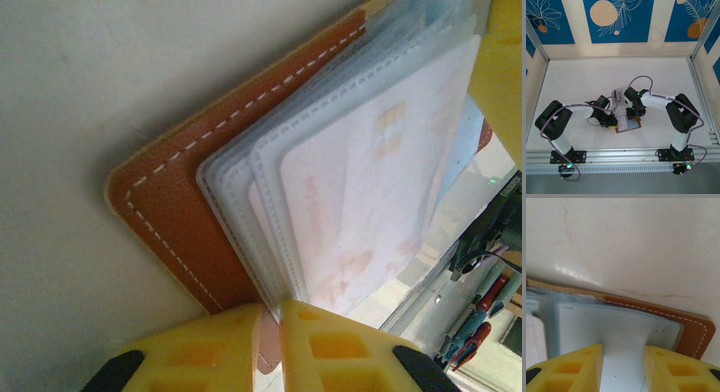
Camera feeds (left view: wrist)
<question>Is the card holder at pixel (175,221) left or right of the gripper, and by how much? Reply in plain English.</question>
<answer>Lining my fingers up with the card holder at pixel (175,221) takes a sideways move of 0.017 m left.</answer>
